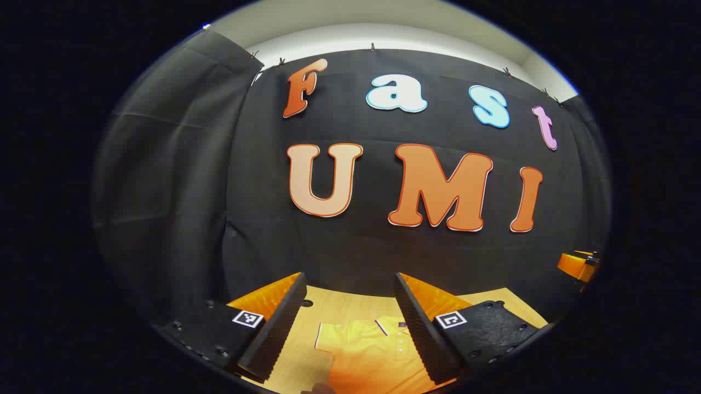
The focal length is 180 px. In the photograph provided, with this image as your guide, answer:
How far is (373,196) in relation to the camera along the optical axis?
59.8 centimetres

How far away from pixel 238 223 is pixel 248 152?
35.5cm

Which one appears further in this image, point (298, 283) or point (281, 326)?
point (298, 283)

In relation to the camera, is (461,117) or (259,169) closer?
(461,117)

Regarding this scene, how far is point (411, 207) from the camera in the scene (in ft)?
1.826

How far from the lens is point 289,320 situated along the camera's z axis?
0.090 metres

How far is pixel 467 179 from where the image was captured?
0.479m

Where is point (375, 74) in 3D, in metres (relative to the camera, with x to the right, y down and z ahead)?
(0.111, -0.617, 0.558)

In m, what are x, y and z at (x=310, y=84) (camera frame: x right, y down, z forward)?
(-0.184, -0.626, 0.643)

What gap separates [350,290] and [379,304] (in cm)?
14.3

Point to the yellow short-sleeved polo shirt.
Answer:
(372, 351)

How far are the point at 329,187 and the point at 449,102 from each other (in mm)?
605

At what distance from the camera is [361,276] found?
0.640 m

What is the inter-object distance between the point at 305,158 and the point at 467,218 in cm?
64.7

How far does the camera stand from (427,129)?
1.708ft

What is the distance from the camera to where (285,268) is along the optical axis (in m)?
0.695

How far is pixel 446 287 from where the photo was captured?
1.718 feet
